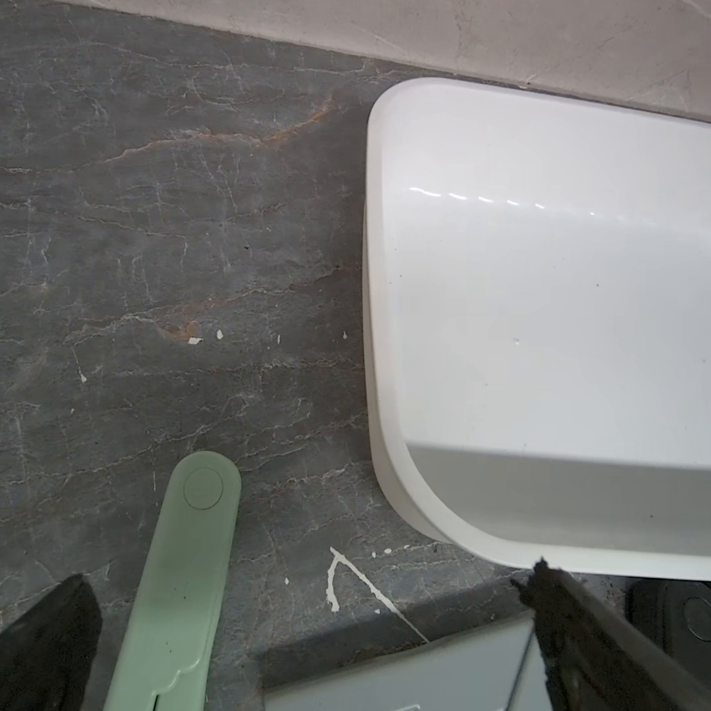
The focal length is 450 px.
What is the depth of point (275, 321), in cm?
25.9
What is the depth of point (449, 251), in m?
0.29
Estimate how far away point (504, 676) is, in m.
0.18
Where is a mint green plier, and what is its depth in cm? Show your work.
Pixel: (177, 596)
Edge pixels: (132, 606), (216, 629)
Size in the image = sqrt((216 - 132)^2 + (629 - 606)^2) = 87 px
Actual size: about 3.3 cm
Depth = focal length * actual size / size in the image = 450 * 3.3 / 87 = 17.1 cm
